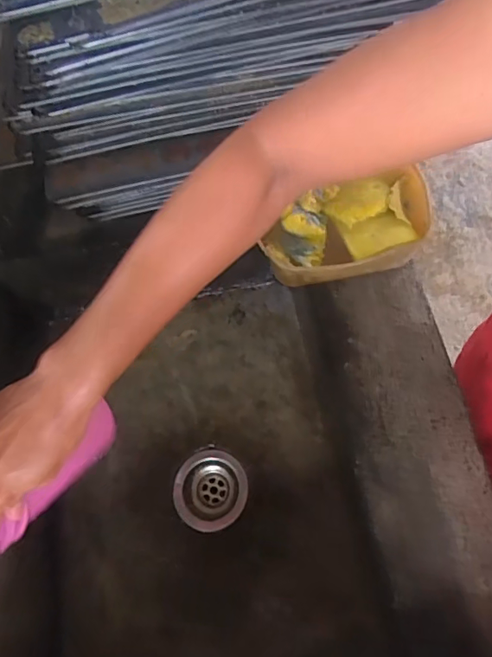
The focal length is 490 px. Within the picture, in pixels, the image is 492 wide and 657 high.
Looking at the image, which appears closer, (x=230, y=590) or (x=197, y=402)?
(x=230, y=590)

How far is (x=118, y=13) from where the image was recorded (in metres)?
0.449

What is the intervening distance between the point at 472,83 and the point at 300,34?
38.0cm

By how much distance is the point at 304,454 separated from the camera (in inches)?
29.75

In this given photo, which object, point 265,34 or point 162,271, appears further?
point 265,34

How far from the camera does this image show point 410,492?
523 mm

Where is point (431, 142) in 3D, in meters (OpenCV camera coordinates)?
(0.096, -0.097, 0.240)

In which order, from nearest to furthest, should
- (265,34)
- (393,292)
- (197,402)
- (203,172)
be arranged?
(203,172), (265,34), (393,292), (197,402)

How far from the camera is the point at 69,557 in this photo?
0.738 metres

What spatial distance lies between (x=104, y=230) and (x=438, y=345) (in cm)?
45.4

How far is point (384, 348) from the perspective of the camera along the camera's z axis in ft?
1.865

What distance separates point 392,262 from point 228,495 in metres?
0.438

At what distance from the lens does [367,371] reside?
56.1 centimetres

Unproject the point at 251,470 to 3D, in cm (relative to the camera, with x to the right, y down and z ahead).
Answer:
(1.0, 21.1, 76.9)

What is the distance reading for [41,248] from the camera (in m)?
0.657

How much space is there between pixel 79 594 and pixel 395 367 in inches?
21.20

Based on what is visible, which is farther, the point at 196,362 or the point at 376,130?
the point at 196,362

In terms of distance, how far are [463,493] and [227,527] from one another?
36.0cm

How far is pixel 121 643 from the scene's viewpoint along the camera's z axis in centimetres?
71.1

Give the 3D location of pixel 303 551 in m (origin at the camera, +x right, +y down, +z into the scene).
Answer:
(0.085, 0.313, 0.731)

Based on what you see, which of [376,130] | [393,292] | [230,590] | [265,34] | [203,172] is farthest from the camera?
[230,590]

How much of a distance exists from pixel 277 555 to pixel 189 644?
0.160m

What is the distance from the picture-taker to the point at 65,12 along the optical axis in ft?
1.504
